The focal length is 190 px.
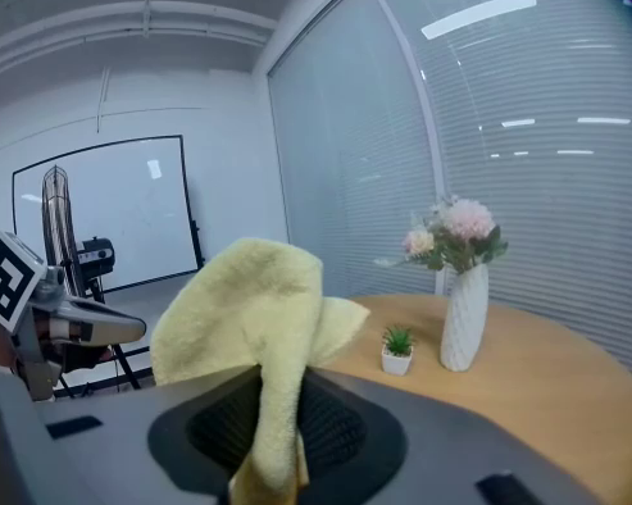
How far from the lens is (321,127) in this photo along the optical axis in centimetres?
105.5

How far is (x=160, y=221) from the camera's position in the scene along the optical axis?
932mm

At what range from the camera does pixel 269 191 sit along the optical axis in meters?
1.577

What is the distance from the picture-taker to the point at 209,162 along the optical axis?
4.293 feet

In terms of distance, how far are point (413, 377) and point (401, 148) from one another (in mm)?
808

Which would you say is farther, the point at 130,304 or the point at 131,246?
the point at 130,304

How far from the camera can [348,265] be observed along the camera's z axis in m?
1.083

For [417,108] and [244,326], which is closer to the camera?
[244,326]

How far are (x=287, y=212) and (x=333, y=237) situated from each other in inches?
20.43

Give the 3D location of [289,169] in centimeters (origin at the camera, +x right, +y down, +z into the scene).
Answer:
(-18.5, -61.0, 136.5)

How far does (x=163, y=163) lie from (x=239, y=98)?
3.402 feet

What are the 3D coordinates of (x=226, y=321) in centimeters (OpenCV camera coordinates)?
(-5.4, 4.1, 10.4)

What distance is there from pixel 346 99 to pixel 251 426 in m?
1.219

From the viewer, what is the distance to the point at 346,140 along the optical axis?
0.946m

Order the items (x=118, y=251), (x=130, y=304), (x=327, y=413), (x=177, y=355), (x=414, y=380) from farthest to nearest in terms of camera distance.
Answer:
(x=130, y=304)
(x=118, y=251)
(x=414, y=380)
(x=177, y=355)
(x=327, y=413)

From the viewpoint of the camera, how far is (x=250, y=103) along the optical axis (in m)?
1.501

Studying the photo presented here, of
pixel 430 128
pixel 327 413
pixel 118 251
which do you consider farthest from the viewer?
pixel 118 251

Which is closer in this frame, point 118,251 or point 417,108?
point 417,108

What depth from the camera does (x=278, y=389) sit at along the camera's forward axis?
0.087 meters

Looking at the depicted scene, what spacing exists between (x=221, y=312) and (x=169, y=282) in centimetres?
143.9

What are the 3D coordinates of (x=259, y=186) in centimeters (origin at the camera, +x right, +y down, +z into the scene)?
(-46.5, -56.8, 155.9)

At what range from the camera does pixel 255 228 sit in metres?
1.532

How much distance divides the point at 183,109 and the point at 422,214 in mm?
1826
